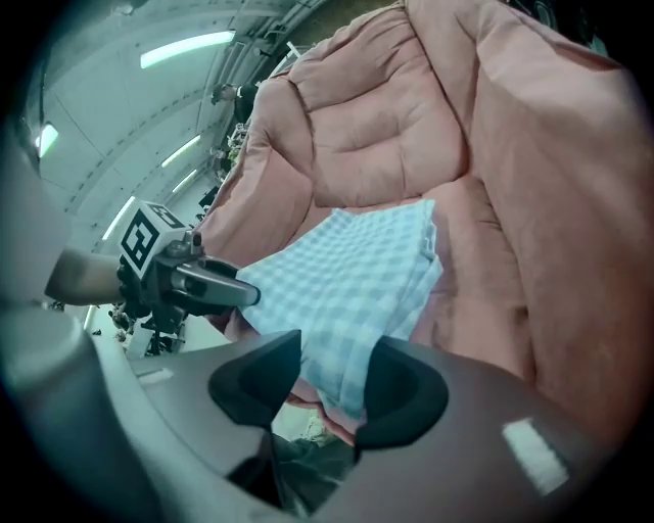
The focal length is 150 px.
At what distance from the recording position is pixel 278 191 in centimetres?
30.6

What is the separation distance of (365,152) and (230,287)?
35.9cm

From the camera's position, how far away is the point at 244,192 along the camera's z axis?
0.903ft

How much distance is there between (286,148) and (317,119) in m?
0.124

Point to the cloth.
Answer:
[347, 286]

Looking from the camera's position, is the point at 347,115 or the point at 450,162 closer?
the point at 450,162

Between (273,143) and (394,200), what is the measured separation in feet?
1.047

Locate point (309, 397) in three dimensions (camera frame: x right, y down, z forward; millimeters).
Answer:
(-24, 155, 135)

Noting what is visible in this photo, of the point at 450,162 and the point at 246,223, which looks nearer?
the point at 450,162

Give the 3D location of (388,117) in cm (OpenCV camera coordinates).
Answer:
(12.3, -29.9, 25.1)

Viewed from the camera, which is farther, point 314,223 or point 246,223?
point 314,223

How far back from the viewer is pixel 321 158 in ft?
1.148

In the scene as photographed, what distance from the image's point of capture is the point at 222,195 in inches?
11.00

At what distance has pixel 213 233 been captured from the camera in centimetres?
24.4

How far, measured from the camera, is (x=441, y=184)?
0.229 meters

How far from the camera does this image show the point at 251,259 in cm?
29.4

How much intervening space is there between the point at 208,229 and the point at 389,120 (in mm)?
431

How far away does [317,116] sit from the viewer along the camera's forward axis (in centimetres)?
32.6
